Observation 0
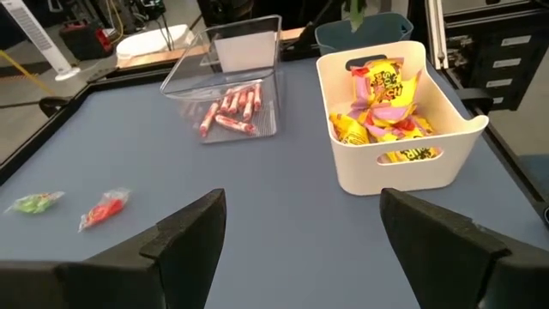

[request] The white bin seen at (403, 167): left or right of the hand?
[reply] Right
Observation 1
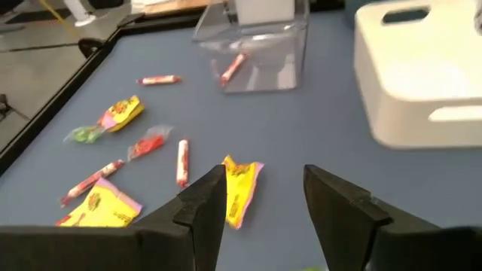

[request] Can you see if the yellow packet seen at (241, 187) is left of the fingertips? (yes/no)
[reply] Yes
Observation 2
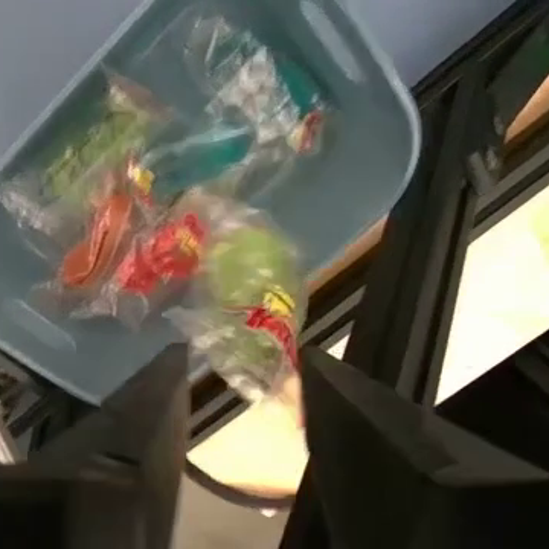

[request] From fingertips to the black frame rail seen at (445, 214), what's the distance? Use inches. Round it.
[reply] Approx. 4 inches
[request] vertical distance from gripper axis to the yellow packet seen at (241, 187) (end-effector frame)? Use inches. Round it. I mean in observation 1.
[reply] Down 3 inches
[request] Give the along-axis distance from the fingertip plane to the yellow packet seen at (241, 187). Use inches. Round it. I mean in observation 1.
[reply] Approx. 5 inches
